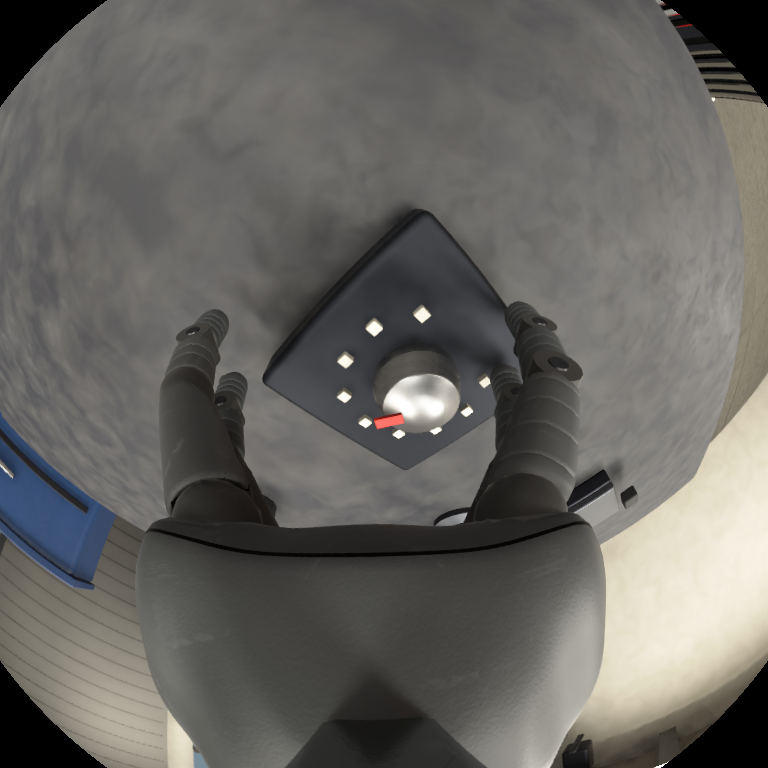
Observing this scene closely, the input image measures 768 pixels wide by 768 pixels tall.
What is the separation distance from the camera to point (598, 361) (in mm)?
195

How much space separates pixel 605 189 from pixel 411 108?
0.129 metres

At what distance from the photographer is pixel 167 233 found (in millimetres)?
120

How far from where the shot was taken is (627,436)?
0.270m

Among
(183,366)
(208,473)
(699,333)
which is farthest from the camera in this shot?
(699,333)

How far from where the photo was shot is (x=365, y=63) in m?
0.076

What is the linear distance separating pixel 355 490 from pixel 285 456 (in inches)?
3.29

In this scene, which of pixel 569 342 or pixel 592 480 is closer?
pixel 569 342

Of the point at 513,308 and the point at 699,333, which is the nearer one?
the point at 513,308

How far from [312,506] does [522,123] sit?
38.2 centimetres

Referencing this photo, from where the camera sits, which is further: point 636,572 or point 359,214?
point 636,572

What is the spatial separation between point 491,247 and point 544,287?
4.7 cm

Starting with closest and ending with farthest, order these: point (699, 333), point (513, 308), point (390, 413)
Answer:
point (513, 308), point (390, 413), point (699, 333)

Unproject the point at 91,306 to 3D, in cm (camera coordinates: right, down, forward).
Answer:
(-23.4, -6.2, 13.6)

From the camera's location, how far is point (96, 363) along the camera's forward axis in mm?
167

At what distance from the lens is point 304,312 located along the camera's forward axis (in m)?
0.162

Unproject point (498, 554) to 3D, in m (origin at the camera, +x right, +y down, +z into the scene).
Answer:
(0.015, 0.022, 0.031)

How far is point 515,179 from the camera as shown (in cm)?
11.7

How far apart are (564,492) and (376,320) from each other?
0.111 metres

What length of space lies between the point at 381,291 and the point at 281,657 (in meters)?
0.130

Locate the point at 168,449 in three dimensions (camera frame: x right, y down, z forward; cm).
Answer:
(-4.7, 1.4, 4.9)

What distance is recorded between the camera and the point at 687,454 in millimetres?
361

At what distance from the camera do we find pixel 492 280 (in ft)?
0.508
